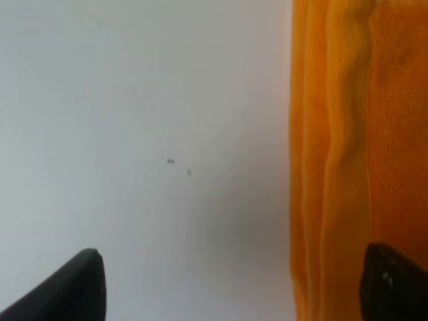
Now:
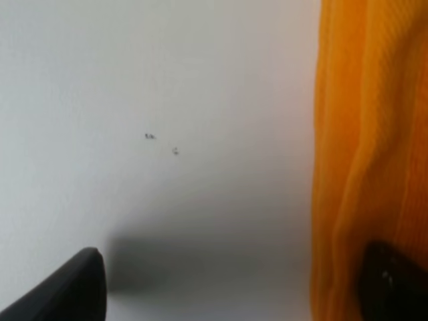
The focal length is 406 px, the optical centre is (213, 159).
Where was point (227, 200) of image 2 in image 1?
[224, 210]
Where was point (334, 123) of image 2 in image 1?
[296, 155]
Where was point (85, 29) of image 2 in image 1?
[130, 90]
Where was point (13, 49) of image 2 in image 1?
[80, 102]
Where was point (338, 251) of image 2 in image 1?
[300, 243]
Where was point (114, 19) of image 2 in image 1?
[149, 83]
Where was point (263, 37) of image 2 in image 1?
[250, 97]
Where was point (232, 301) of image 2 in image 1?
[226, 286]
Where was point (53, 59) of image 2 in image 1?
[107, 110]
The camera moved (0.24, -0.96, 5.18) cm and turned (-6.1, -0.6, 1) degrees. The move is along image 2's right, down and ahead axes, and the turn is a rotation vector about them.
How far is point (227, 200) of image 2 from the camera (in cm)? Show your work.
Match in image 1: (224, 210)
Lens distortion: small
With the camera's turn undone = (224, 210) rotated by (6.1, 0.6, -1) degrees = (229, 166)
Parallax in y = 166 - 200 = -34 px
Pixels from centre = 166 - 159 = 7 px
Depth = (focal length * move down - pixels from centre * move ahead) / parallax = (406 * (-0.96) - 7 * 5.18) / (-34) = (-389.76 - 36.26) / (-34) = -426.02 / (-34) = 12.5 cm
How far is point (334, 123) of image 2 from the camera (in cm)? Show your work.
Match in image 1: (296, 155)
Lens distortion: small
With the camera's turn undone = (296, 155) rotated by (6.1, 0.6, -1) degrees = (301, 110)
Parallax in x = 301 - 334 = -33 px
Pixels from centre = 301 - 213 = 88 px
Depth = (focal length * move right - pixels from centre * move ahead) / parallax = (406 * 0.24 - 88 * 5.18) / (-33) = (97.44 - 455.84) / (-33) = -358.4 / (-33) = 10.9 cm
